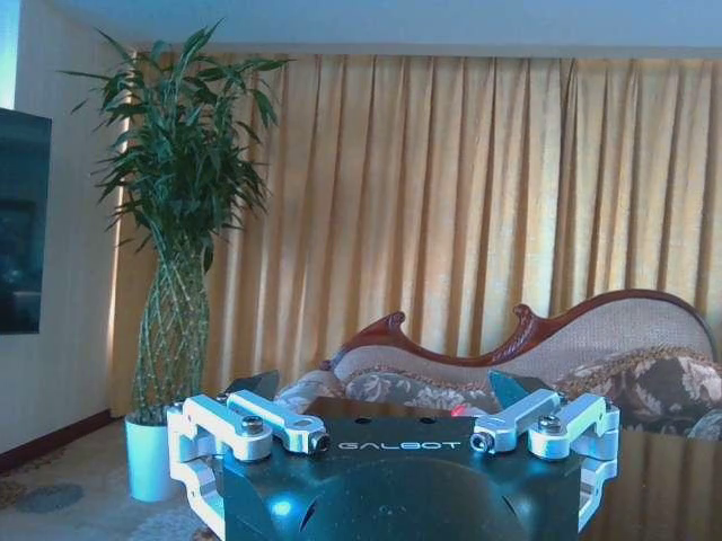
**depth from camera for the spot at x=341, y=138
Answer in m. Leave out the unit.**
2.65

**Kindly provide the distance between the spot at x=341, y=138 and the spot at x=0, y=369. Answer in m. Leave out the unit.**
2.10

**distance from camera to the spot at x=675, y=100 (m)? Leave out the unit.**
2.45

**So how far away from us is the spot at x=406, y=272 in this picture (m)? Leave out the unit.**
2.60

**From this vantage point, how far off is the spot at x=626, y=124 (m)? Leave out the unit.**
2.48

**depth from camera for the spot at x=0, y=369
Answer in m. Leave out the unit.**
2.07

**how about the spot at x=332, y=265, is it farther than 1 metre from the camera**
yes

